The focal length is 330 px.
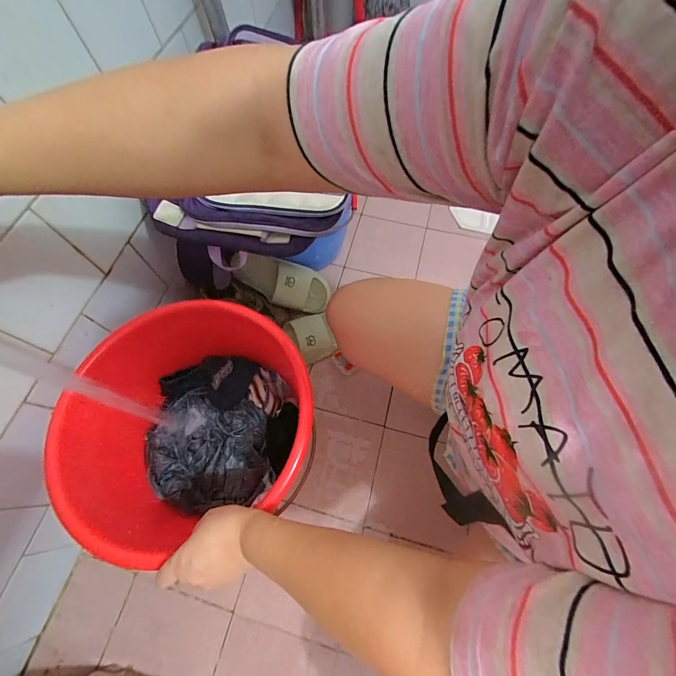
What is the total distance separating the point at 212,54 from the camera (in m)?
0.211

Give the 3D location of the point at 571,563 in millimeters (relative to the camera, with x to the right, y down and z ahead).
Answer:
(129, 124, 181)

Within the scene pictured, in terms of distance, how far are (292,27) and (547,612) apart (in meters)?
1.523

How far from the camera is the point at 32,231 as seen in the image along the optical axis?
438 millimetres

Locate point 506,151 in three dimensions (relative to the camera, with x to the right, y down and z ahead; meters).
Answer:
(0.092, -0.102, 0.180)

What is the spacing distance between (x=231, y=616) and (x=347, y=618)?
53.6 cm

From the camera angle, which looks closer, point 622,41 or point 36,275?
point 622,41

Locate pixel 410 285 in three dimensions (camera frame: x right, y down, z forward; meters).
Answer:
(0.125, -0.089, 0.562)

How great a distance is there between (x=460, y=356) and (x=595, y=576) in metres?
0.155

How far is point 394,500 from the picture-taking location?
685mm

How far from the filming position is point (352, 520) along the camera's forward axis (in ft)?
2.198

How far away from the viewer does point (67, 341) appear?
527 millimetres

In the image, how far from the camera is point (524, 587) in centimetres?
18.4

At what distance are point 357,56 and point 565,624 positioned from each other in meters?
0.320

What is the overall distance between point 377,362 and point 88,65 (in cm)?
60.3

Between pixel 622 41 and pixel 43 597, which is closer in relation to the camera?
pixel 622 41

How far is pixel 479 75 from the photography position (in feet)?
0.540

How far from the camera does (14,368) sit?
1.486ft

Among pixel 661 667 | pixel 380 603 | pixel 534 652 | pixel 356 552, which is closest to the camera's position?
pixel 661 667

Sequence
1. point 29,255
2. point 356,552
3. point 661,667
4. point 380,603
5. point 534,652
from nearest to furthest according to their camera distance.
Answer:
point 661,667, point 534,652, point 380,603, point 356,552, point 29,255

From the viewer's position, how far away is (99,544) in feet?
1.244

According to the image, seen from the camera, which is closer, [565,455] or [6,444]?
[565,455]

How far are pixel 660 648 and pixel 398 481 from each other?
1.952ft
